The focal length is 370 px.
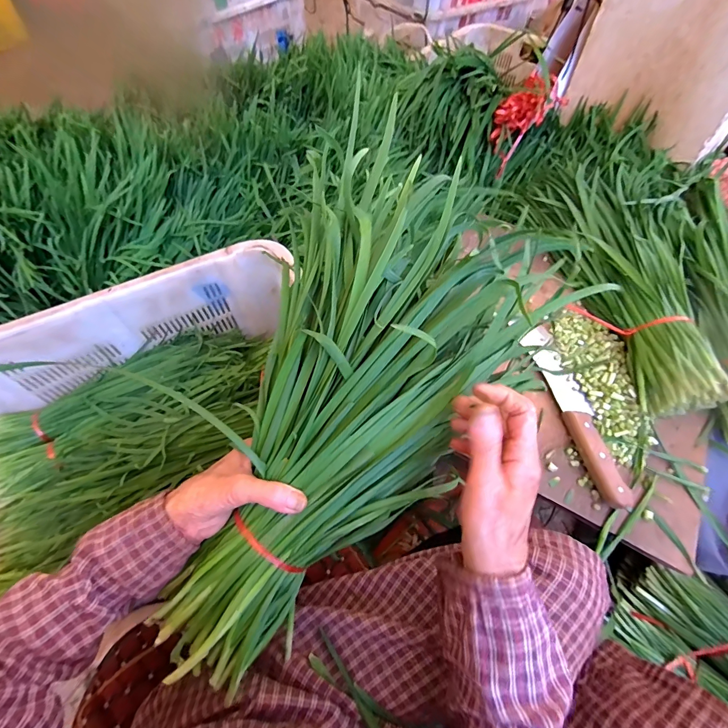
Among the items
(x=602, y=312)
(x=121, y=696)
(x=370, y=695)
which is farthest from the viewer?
(x=602, y=312)

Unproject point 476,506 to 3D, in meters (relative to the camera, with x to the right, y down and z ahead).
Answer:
(0.078, 0.099, 0.253)

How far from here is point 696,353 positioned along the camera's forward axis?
1.486 feet

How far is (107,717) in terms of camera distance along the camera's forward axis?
1.312 feet

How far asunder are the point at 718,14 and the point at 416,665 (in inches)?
35.52

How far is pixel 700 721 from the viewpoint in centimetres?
29.6

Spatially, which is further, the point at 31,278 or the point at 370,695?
the point at 31,278

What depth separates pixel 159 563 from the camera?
1.001 ft

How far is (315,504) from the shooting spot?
0.315 metres

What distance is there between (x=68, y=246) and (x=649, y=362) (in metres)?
0.989

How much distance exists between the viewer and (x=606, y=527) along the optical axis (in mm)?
429

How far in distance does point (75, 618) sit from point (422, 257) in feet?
1.317

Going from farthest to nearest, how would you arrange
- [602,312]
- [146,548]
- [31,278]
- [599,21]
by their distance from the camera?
1. [31,278]
2. [599,21]
3. [602,312]
4. [146,548]

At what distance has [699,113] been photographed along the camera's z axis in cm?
58.2

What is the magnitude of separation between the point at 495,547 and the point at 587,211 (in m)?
0.574

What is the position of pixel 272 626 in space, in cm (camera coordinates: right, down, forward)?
(-7.9, 23.0, 31.8)

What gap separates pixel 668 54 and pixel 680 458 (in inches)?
24.03

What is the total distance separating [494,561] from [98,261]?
835mm

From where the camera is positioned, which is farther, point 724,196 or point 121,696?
point 724,196

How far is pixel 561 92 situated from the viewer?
0.698 metres

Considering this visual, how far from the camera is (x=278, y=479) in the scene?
0.316 meters

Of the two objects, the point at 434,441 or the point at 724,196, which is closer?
the point at 434,441

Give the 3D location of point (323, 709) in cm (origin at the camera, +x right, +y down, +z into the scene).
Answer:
(-3.5, 30.4, 32.0)
